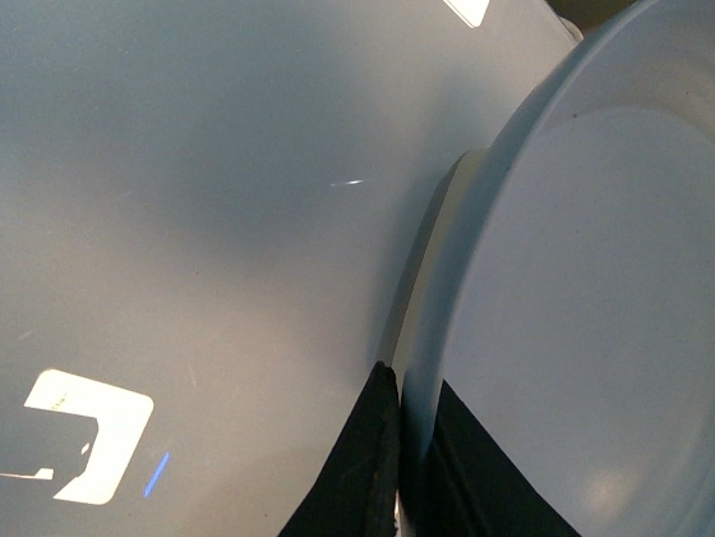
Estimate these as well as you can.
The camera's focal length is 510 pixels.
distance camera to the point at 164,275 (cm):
32
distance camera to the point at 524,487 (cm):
7
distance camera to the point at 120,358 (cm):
30
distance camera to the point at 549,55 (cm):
53
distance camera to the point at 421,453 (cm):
8
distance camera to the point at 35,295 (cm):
28
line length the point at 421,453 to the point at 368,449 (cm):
1
